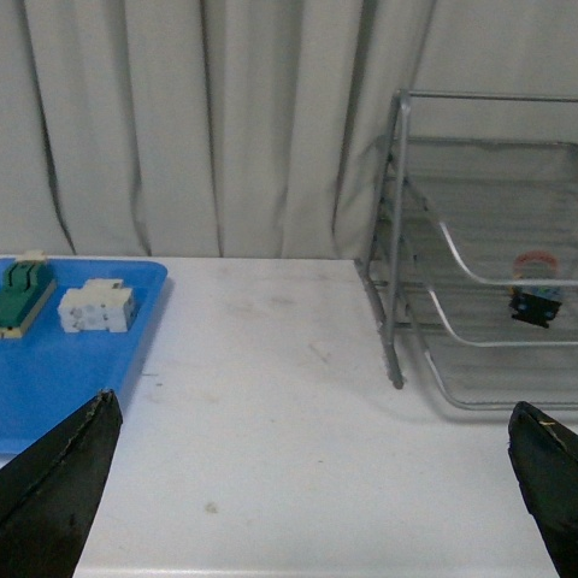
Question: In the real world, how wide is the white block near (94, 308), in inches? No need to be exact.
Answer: 3in

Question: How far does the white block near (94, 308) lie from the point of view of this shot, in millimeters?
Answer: 565mm

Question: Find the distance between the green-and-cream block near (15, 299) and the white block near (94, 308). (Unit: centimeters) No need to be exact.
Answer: 11cm

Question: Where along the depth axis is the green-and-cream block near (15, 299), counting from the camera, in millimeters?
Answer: 585mm

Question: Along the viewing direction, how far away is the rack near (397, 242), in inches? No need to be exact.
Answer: 20in

